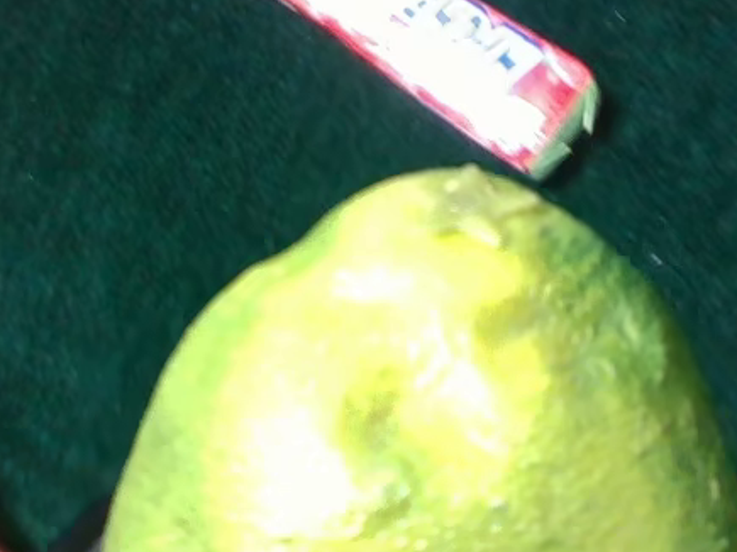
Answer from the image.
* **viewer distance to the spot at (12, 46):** 328 mm.
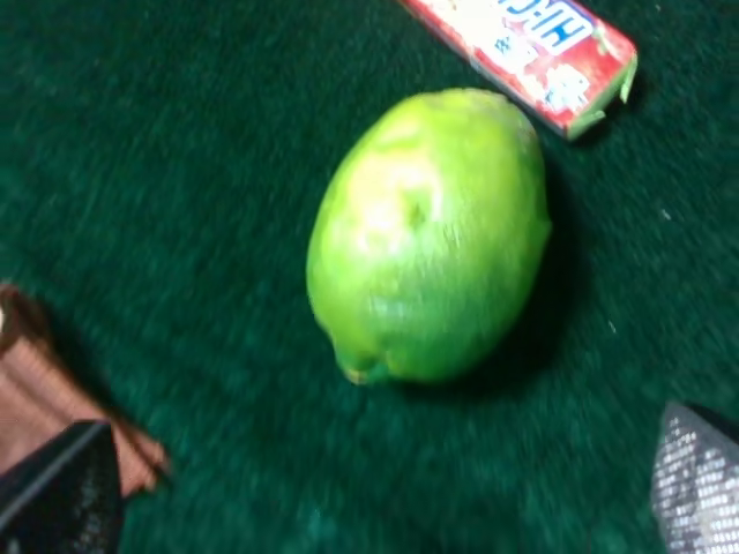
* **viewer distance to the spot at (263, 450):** 231 mm.
